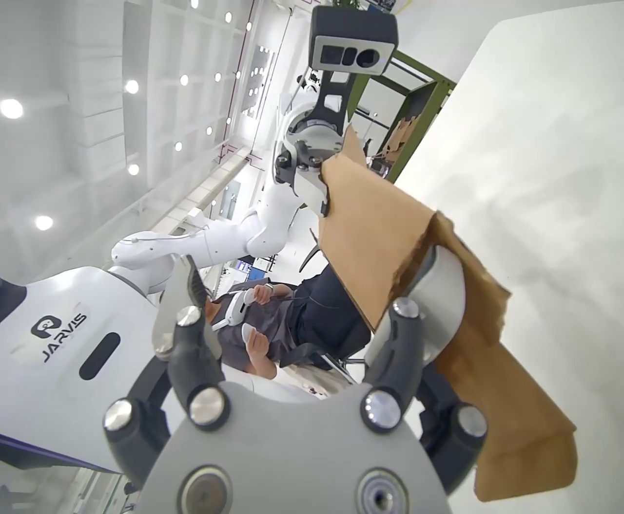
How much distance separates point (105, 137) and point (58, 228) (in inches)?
70.28

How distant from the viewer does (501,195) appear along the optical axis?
292mm

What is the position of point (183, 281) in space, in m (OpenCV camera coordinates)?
(-0.050, 0.014, 0.096)

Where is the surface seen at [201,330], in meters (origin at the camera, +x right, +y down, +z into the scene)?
(-0.035, 0.028, 0.078)

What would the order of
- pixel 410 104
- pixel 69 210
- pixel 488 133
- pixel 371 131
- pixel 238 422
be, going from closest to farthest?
pixel 238 422, pixel 488 133, pixel 410 104, pixel 371 131, pixel 69 210

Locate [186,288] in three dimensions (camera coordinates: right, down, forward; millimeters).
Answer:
(-47, 17, 93)

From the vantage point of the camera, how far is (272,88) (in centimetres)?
638.6

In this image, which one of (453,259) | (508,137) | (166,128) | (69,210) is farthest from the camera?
(166,128)

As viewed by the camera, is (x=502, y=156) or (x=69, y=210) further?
(x=69, y=210)

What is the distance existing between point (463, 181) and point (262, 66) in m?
7.826

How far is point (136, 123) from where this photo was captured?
4.352 m

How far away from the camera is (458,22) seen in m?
1.587

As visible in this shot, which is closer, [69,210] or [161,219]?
[69,210]

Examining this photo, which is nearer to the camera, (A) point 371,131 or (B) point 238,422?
(B) point 238,422

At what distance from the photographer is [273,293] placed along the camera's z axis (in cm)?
103.7

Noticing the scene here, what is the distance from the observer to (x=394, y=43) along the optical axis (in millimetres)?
164

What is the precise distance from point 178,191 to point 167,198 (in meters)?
0.359

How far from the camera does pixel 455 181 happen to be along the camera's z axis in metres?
0.387

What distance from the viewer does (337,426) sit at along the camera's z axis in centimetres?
5.4

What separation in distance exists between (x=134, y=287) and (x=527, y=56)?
0.770m

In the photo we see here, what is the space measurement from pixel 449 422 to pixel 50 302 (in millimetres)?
476

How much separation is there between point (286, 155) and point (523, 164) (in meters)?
0.304

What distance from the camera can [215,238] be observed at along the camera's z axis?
0.510 metres
